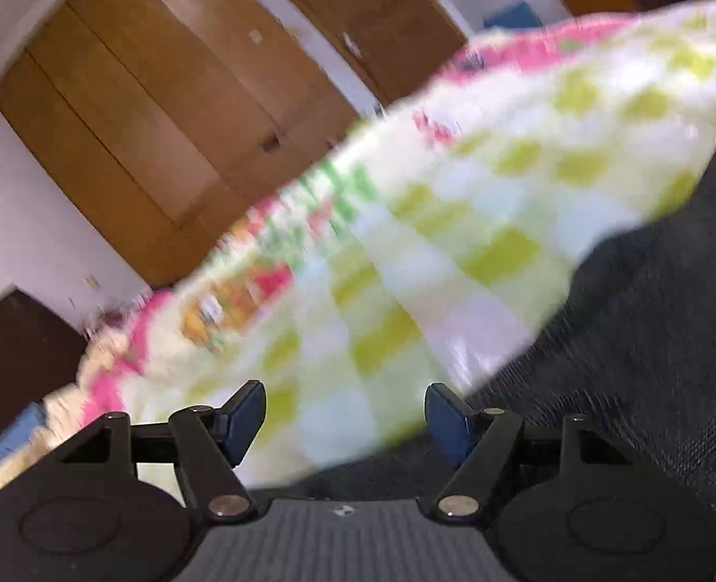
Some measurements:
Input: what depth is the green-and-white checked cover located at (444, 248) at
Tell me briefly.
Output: Maybe 335 millimetres.
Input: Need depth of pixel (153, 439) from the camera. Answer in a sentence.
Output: The camera is 84 millimetres from pixel (153, 439).
